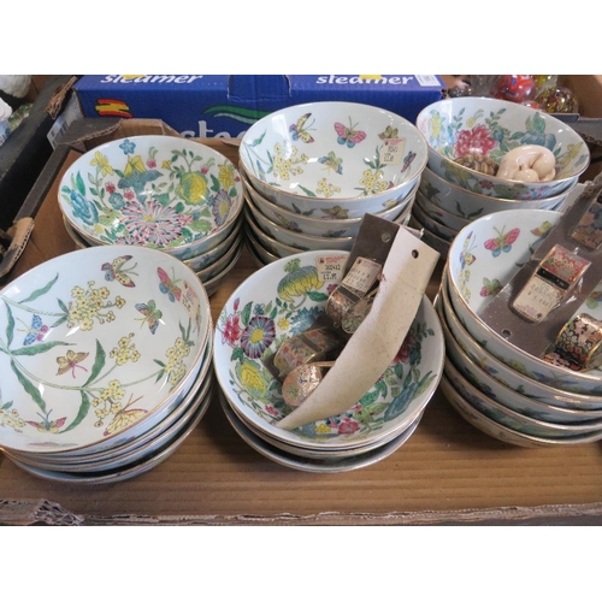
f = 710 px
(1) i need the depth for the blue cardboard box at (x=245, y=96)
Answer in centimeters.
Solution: 63 centimeters.
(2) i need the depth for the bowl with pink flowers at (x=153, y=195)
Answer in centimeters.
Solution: 61 centimeters.
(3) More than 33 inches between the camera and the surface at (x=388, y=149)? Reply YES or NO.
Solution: NO.
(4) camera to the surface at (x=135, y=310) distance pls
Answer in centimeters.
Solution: 53 centimeters.
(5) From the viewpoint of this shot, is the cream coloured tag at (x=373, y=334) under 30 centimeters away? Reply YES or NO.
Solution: NO.
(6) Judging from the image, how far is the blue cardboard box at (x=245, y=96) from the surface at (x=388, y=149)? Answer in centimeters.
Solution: 14 centimeters.
